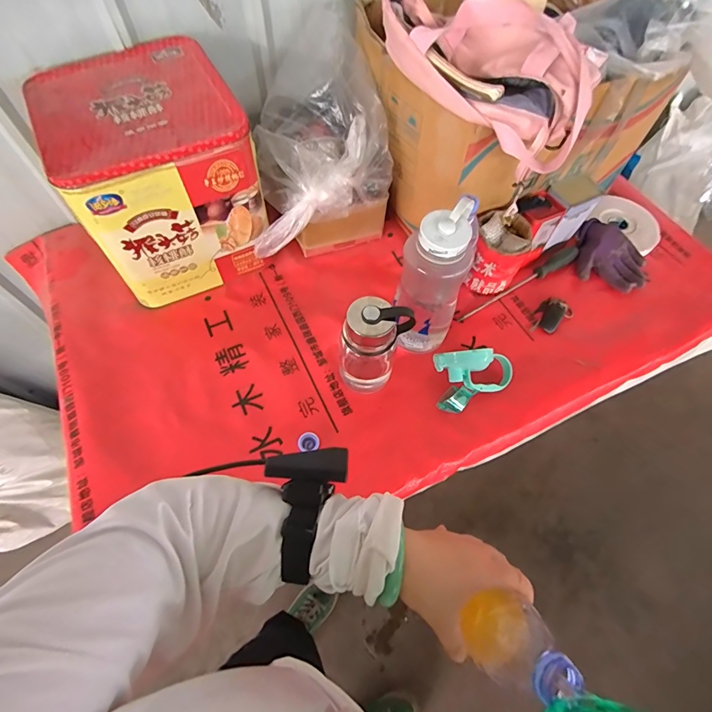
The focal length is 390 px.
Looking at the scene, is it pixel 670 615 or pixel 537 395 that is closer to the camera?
pixel 537 395

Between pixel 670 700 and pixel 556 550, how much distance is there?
430mm

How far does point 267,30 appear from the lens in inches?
27.28

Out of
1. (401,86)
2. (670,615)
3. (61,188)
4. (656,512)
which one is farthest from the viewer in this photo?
(656,512)

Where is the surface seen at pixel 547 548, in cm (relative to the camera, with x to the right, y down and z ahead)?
(65.0, 65.4, 132.1)

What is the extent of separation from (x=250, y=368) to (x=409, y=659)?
1040mm

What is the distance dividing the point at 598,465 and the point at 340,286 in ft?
4.049

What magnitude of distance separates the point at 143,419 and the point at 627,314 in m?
0.879

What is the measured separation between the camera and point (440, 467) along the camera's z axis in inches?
23.26

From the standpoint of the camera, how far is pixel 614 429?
57.81 inches

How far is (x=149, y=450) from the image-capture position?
1.980ft

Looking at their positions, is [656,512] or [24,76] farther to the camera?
[656,512]

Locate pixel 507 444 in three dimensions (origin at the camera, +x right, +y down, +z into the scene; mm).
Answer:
(241, 140, 618)

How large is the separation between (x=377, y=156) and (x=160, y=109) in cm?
33.4

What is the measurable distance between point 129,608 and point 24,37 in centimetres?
79.3

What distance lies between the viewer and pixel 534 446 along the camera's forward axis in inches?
57.41

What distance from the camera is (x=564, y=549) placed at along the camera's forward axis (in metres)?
1.308

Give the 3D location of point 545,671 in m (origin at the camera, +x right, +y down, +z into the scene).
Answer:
(0.126, 0.209, 0.259)

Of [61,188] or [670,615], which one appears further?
[670,615]

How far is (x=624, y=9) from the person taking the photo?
574mm

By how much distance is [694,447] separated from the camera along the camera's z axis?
1434 mm

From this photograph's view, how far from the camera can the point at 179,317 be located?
72.2 centimetres

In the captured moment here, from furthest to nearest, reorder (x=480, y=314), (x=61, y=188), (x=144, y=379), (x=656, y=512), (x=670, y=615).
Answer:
1. (x=656, y=512)
2. (x=670, y=615)
3. (x=480, y=314)
4. (x=144, y=379)
5. (x=61, y=188)
